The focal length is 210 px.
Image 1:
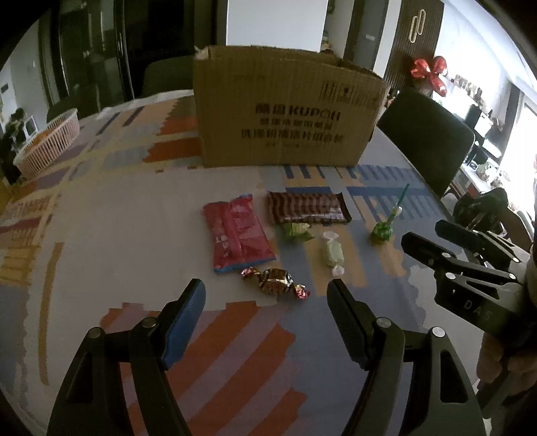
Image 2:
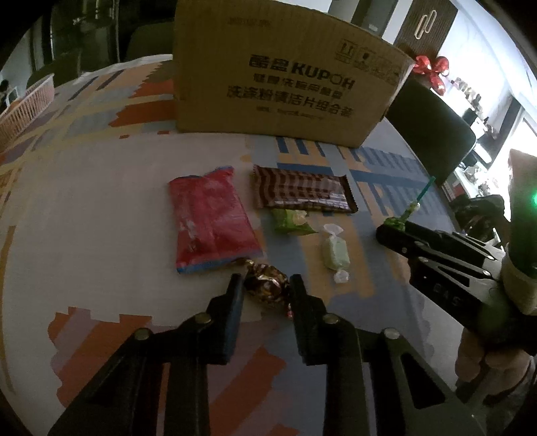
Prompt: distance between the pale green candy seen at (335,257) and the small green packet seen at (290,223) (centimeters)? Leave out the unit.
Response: 4.2

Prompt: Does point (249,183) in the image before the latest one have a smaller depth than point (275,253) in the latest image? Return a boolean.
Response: false

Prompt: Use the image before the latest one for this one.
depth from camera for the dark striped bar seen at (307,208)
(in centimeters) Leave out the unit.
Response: 22.7

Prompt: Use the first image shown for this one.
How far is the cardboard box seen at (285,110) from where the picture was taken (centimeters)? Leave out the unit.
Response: 20.7

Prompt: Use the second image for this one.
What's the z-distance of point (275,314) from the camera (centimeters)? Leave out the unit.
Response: 12.8

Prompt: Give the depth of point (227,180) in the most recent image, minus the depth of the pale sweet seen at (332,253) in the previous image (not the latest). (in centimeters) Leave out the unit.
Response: -3.6

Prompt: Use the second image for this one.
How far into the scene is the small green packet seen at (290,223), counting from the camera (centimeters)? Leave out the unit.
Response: 14.1

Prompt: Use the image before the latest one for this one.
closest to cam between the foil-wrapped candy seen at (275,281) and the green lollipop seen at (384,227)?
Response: foil-wrapped candy

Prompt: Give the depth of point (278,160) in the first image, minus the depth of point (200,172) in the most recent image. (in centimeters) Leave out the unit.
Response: 9.8

